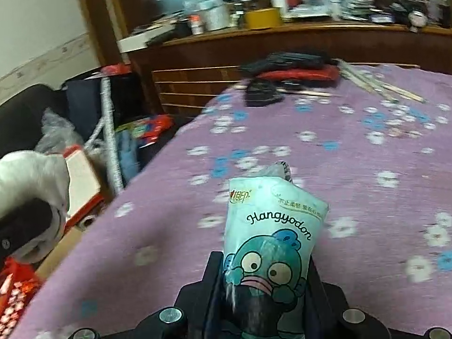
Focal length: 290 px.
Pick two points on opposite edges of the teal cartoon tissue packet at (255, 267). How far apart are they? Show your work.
Actual span: about 3.2 cm
Endpoints: (222, 265), (309, 272)
Apparent span = sqrt((309 - 222)^2 + (272 - 265)^2) = 87 px
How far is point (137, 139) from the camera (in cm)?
98.2
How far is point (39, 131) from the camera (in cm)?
93.1
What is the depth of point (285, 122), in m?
0.434
